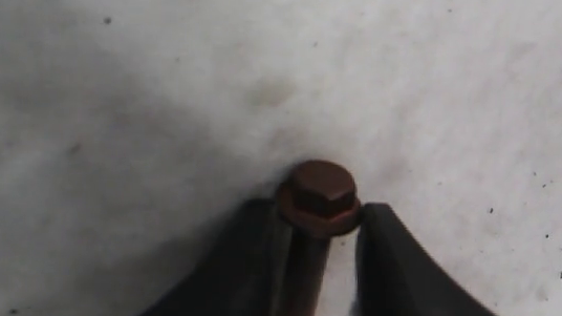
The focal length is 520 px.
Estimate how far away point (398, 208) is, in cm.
14.7
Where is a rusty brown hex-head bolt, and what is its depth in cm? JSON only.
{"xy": [318, 202], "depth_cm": 10.5}
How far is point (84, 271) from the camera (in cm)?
9.3
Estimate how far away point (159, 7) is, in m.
0.08
